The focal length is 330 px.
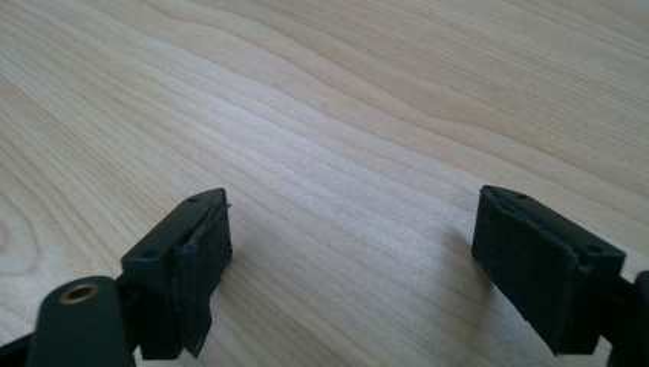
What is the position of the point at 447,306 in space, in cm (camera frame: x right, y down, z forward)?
(3.5, 3.5, 9.4)

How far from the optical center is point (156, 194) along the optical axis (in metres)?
0.11

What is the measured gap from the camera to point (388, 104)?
0.13 meters

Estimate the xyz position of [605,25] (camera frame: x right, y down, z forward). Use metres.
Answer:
(0.132, -0.074, 0.155)

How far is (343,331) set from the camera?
0.300 feet

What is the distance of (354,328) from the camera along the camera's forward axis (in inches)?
3.61

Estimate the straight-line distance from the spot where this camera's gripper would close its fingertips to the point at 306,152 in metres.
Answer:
0.03

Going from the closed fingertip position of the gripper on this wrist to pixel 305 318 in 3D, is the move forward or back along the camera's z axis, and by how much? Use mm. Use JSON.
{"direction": "back", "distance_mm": 19}

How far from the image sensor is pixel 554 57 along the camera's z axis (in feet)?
0.47

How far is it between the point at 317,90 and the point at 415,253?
2.93 inches

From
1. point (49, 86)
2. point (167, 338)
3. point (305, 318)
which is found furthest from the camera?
point (49, 86)

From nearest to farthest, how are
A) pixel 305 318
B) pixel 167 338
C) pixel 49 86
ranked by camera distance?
pixel 167 338
pixel 305 318
pixel 49 86

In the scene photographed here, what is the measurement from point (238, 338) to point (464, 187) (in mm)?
85

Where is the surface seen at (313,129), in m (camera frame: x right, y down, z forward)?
(-0.004, -0.020, 0.126)

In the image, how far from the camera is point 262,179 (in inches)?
4.52

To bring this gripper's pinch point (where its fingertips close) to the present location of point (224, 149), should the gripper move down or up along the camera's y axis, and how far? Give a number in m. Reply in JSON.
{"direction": "up", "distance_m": 0.019}

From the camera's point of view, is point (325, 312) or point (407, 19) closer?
point (325, 312)

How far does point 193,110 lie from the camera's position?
0.13 m

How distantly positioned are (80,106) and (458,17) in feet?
0.56

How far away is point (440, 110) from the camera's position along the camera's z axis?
130 millimetres

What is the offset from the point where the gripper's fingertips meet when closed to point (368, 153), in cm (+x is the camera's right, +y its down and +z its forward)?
(0.7, -1.7, 0.8)

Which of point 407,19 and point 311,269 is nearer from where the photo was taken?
point 311,269

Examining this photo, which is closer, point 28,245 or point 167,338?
point 167,338

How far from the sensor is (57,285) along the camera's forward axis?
99mm

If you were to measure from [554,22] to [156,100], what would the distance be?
7.23 inches

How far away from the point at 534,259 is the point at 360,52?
111 mm

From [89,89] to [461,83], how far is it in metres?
0.15
